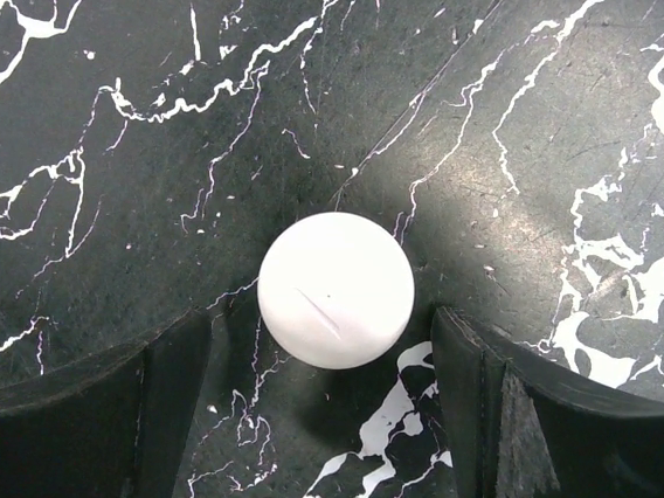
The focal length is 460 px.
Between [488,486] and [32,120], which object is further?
[32,120]

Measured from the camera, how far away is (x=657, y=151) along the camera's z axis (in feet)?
0.448

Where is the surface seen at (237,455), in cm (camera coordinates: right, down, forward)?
(-3.5, 7.7, 17.0)

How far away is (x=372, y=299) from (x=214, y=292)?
2.38 inches

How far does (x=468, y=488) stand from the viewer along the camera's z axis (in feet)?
0.355

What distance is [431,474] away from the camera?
156 mm

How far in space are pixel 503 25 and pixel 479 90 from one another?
2.1 centimetres

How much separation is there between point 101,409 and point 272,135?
10.6cm

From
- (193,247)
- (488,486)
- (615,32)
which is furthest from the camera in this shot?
(193,247)

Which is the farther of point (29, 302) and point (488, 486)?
point (29, 302)

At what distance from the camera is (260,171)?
161mm

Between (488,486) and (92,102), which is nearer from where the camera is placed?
(488,486)

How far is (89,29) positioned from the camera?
0.170 m

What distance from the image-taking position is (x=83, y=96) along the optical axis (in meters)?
0.172

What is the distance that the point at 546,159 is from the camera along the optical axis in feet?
0.468

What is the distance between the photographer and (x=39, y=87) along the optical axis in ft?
0.575

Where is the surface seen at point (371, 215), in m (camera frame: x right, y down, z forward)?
(0.013, -0.011, 0.154)

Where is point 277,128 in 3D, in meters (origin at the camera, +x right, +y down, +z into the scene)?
(-0.018, -0.041, 0.159)

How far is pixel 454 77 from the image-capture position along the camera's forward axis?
0.481 ft

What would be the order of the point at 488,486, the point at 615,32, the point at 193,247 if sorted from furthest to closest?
the point at 193,247 > the point at 615,32 > the point at 488,486

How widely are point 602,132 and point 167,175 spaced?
0.477 ft

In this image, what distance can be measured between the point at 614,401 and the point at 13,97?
8.39 inches

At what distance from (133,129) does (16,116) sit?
4.9 cm
